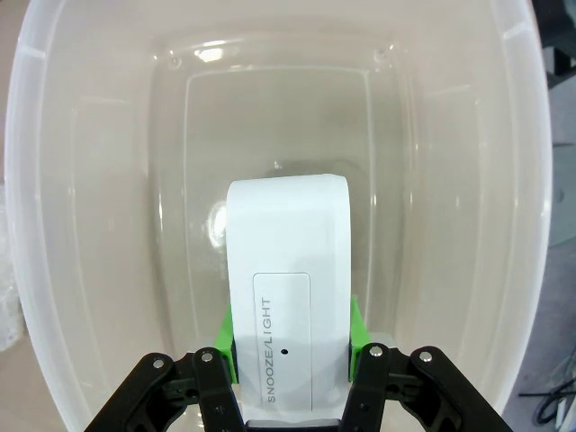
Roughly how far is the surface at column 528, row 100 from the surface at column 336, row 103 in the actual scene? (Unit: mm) 117 millimeters
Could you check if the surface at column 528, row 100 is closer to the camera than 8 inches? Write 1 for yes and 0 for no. 1
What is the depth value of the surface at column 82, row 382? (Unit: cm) 12.9 centimeters
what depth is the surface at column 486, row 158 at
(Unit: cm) 11.9 centimeters
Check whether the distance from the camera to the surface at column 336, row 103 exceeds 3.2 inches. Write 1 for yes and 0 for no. 1
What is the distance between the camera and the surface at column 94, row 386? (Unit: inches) 5.4 inches
